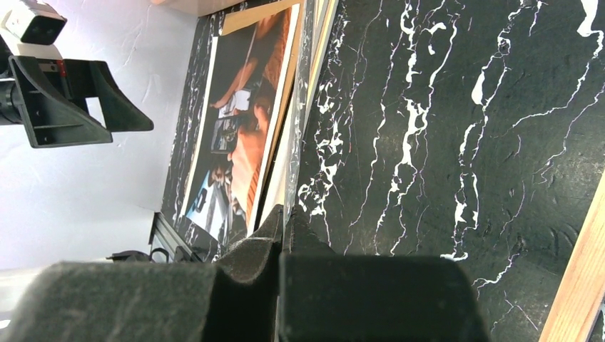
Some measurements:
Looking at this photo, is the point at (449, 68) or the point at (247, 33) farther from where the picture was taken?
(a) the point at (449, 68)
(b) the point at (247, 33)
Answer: (b)
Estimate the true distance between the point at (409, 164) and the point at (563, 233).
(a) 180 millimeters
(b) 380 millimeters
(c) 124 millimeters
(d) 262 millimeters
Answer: (c)
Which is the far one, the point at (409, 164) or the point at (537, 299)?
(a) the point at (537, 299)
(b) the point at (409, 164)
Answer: (b)
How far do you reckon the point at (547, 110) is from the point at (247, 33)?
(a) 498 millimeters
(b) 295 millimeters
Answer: (a)
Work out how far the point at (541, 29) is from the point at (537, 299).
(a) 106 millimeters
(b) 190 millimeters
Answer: (b)
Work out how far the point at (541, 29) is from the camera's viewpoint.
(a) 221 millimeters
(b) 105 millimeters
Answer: (a)
